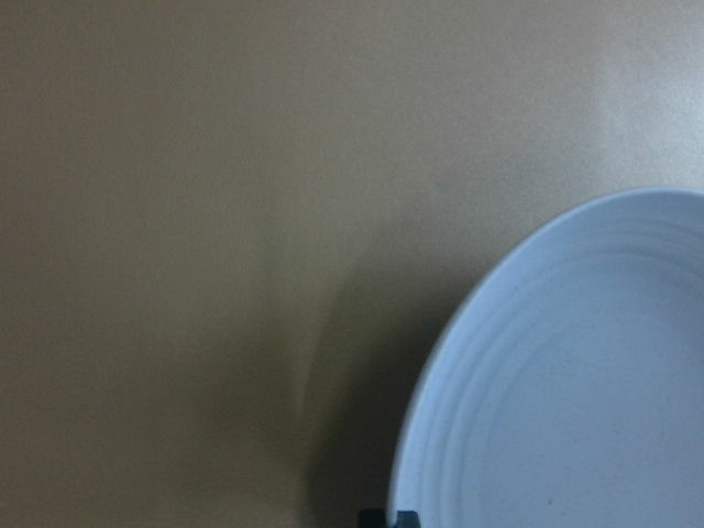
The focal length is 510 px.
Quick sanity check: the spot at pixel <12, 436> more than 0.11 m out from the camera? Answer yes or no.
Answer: yes
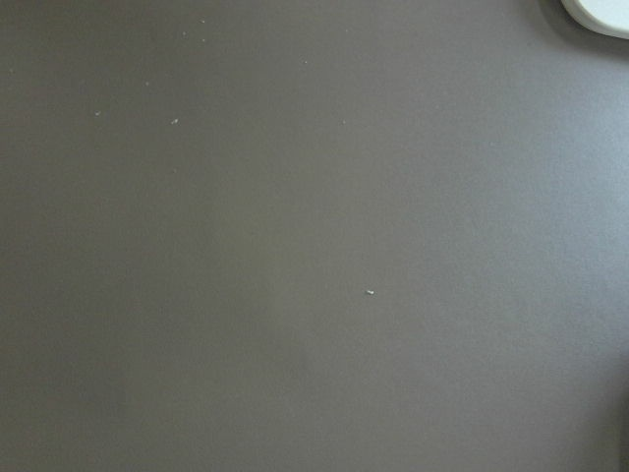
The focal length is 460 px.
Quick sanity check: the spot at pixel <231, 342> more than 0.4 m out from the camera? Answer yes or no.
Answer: no
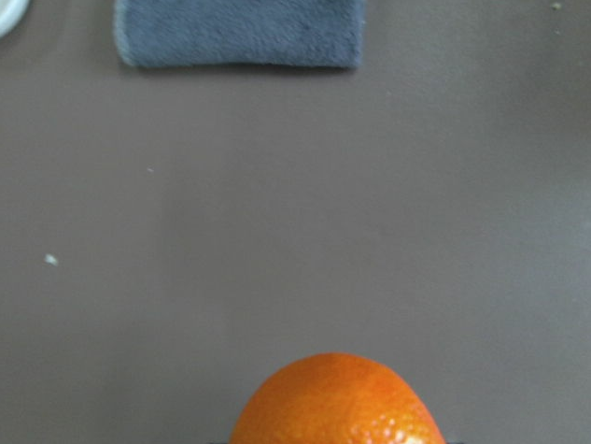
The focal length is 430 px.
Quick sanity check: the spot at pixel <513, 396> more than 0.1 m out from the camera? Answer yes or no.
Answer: yes
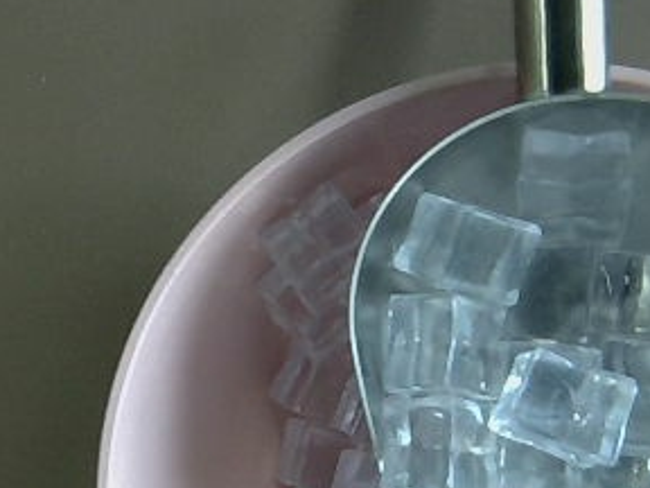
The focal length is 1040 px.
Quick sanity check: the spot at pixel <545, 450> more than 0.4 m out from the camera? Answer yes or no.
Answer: no
